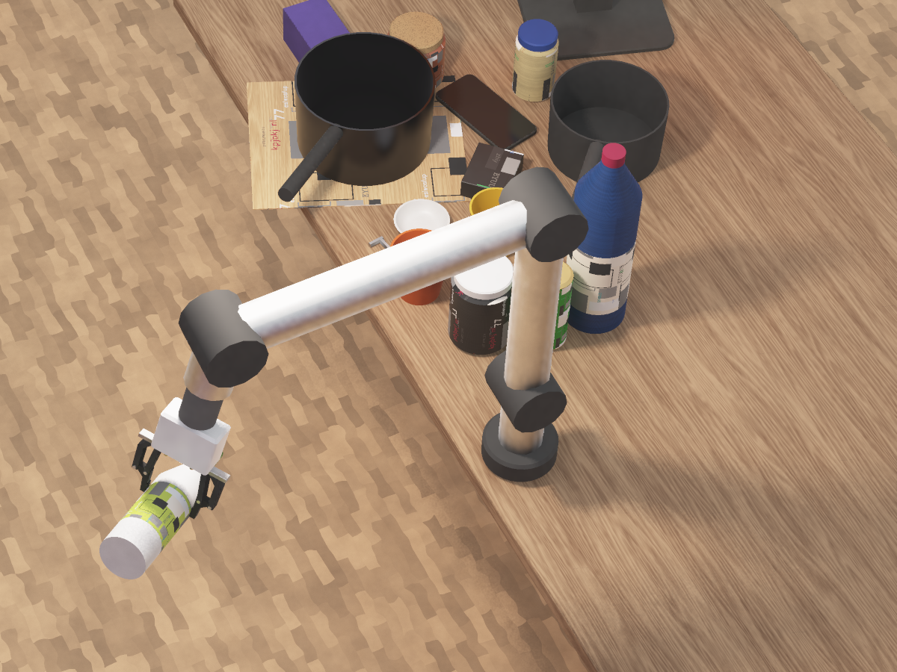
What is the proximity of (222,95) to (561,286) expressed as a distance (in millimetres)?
1428

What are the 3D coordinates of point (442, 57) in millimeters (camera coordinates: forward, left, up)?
(3486, 8, 409)

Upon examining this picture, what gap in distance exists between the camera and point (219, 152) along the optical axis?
427.5cm

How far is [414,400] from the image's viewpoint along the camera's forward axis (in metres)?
3.930

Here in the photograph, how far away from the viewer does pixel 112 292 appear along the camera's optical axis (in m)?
4.054

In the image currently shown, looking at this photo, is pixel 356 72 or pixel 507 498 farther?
pixel 356 72

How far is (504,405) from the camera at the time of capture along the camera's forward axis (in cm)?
297.4

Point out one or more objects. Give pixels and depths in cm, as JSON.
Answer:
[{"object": "jar", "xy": [535, 60], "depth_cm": 344.3}, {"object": "box", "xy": [490, 169], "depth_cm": 338.0}]

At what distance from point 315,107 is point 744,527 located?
0.929 meters

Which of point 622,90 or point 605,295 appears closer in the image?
point 605,295

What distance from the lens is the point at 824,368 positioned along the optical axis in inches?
126.41

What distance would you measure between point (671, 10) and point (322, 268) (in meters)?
0.817

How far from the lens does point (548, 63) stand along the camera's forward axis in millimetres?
3455

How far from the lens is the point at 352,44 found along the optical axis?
3438mm

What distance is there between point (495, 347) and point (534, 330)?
33.2 cm

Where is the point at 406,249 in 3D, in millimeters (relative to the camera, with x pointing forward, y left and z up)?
(2689, 48, 98)

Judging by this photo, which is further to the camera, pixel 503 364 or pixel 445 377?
pixel 445 377

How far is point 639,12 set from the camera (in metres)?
3.635
